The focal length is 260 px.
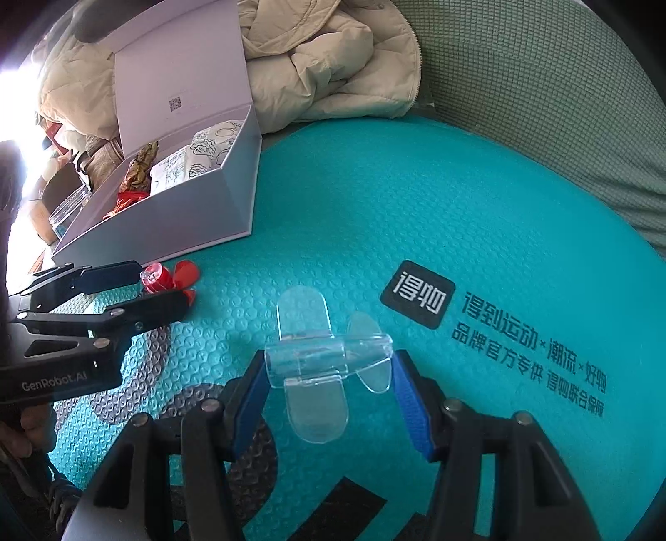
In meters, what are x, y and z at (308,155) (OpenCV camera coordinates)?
(-0.025, -0.145, 0.255)

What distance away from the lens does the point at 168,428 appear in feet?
0.207

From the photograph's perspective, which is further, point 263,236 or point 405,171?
point 405,171

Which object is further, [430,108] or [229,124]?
[430,108]

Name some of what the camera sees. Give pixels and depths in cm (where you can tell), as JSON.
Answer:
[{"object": "clear plastic toy plane", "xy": [321, 366]}, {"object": "teal mat", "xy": [416, 200], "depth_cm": 19.6}]

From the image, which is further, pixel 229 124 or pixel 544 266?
pixel 229 124

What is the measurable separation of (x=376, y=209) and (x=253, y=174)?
126 millimetres

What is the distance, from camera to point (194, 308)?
15.5 centimetres

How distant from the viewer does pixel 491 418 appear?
0.222 feet

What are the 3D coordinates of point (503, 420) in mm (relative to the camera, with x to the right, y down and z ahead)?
(60, 46, 65)

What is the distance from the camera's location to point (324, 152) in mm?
258

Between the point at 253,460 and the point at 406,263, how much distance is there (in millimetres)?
146

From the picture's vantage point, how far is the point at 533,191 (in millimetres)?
202

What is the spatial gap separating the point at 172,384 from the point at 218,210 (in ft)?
0.394

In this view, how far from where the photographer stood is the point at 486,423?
6.6cm

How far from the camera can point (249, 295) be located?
157mm

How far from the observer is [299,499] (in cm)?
8.9

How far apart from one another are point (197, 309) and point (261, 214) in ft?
0.308
